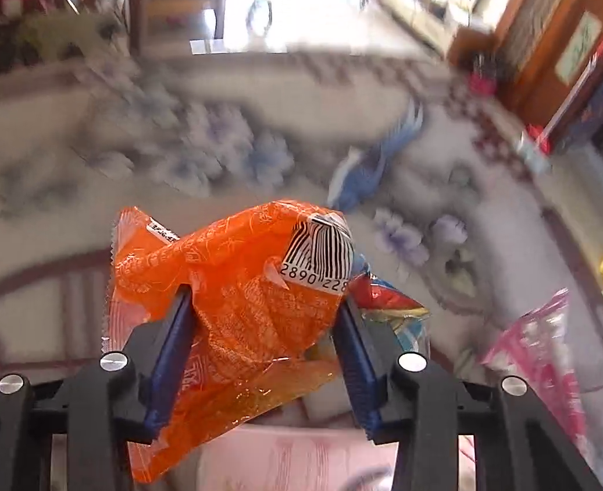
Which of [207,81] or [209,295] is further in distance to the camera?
[207,81]

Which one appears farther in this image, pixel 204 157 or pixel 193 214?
pixel 204 157

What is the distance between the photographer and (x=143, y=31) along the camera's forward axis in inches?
22.18

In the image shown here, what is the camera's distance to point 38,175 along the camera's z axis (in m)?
0.21

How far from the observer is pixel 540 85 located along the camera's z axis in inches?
70.15

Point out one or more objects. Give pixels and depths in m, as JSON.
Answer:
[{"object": "orange wrapper", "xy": [232, 315], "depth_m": 0.099}, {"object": "low TV cabinet", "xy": [432, 1], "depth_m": 2.016}]

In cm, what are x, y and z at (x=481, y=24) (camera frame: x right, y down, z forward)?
(130.7, -146.7, 191.6)

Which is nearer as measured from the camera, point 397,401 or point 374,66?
point 397,401

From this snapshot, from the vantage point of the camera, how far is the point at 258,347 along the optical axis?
0.328 ft

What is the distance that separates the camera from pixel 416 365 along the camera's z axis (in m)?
0.08

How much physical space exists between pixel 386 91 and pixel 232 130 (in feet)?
0.62

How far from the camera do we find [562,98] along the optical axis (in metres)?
1.65

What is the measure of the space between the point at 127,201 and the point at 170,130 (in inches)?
3.01

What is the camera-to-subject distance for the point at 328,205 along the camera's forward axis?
0.26 meters

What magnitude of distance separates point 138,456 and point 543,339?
24.0 centimetres

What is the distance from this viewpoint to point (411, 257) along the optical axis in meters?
0.25

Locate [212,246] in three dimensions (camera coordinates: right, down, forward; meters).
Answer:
(-0.026, 0.001, 0.104)

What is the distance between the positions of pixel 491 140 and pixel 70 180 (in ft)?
1.41
